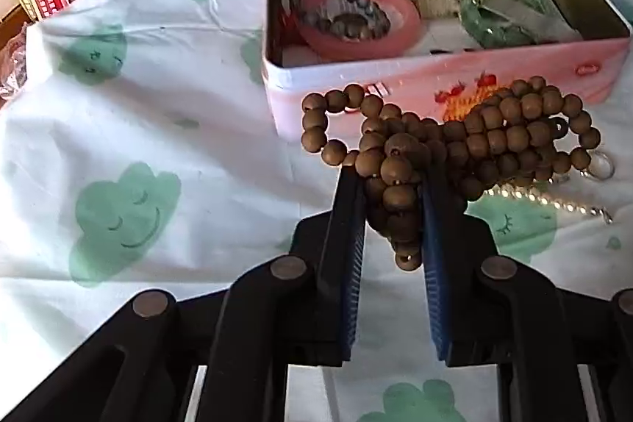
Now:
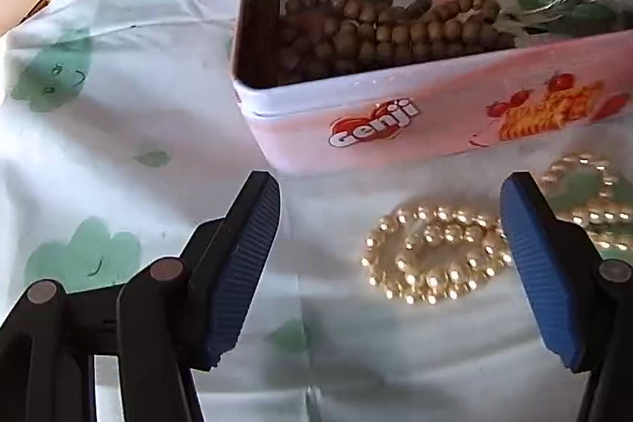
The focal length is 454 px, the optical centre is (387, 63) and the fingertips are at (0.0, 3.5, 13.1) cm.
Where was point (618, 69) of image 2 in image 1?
[529, 74]
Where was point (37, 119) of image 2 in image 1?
[84, 89]
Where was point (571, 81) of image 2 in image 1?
[494, 80]
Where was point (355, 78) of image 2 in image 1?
[346, 65]
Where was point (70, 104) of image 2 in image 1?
[111, 81]
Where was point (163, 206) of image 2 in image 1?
[199, 153]
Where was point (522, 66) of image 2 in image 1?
[459, 66]
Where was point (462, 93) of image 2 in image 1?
[418, 82]
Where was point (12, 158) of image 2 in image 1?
[60, 119]
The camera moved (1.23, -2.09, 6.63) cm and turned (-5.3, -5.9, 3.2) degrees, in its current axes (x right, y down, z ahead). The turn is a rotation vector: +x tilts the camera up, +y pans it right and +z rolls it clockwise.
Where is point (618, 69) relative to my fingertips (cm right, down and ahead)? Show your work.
Match in image 1: (529, 74)
Lens distortion: large, but it mostly cancels out here
With the camera's turn undone = (529, 74) rotated by (5.3, 5.9, -3.2) degrees = (582, 22)
Parallax in y = 22 - 69 = -47 px
Pixels from centre = 22 - 63 = -41 px
Depth = (focal length * move down - pixels from centre * move ahead) / parallax = (454 * (-2.09) - (-41) * 6.63) / (-47) = (-948.86 - (-271.83)) / (-47) = -677.03 / (-47) = 14.4 cm
Right of the camera ~ 8.1 cm
Down from the camera ~ 0.2 cm
Offset = (right, down, depth) - fingertips = (8.1, 0.2, 14.4) - (0.0, 3.5, 13.1) = (8.1, -3.3, 1.3) cm
Between the fingers? no
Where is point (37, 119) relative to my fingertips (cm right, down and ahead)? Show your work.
Match in image 1: (84, 89)
Lens distortion: too large to triangulate
Depth ~ 15.1 cm
Right of the camera ~ -15.1 cm
Down from the camera ~ 2.4 cm
Offset = (right, down, depth) - fingertips = (-15.1, 2.4, 15.1) - (0.0, 3.5, 13.1) = (-15.1, -1.1, 2.0) cm
Between the fingers? no
